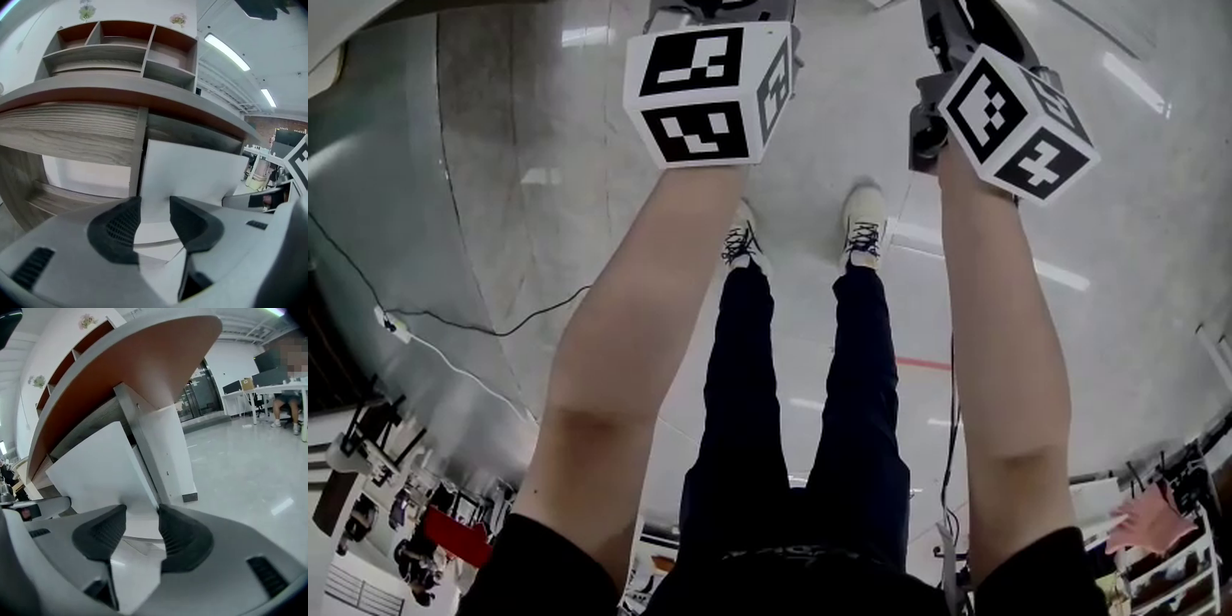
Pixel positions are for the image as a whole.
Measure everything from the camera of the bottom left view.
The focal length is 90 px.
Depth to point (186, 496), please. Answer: 63 centimeters
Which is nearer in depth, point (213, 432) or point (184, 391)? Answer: Point (213, 432)
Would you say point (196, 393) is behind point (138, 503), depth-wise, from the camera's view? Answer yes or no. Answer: Yes
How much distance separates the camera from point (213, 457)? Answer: 109 centimeters
